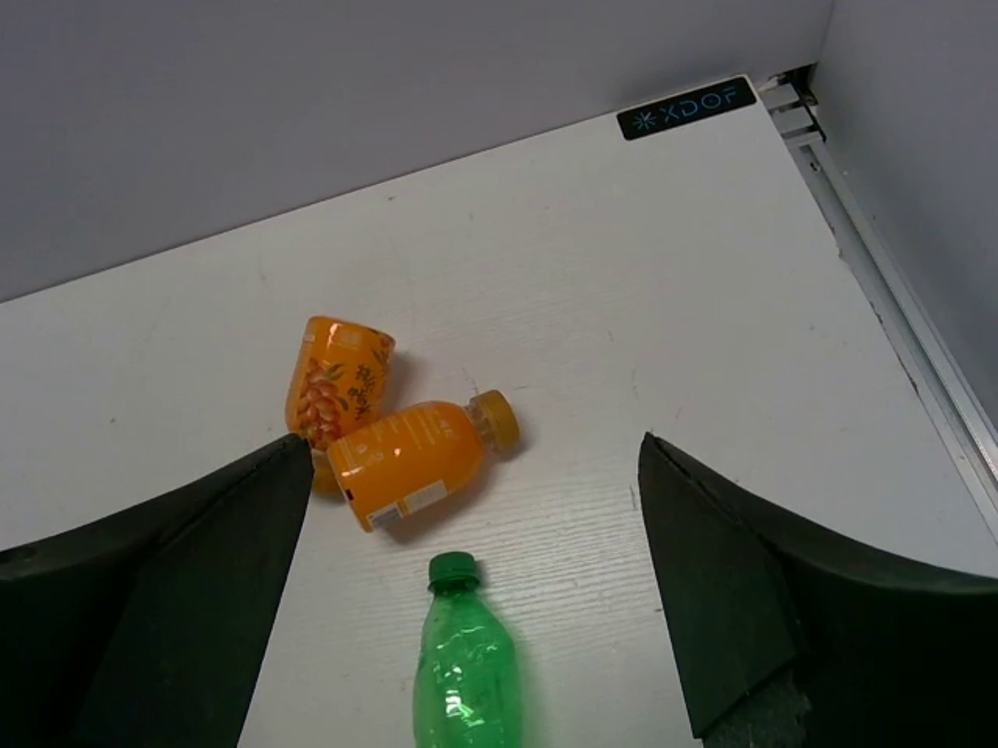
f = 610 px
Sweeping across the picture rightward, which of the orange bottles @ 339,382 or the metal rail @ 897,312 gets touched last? The metal rail
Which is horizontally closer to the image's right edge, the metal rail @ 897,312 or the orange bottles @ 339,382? The metal rail
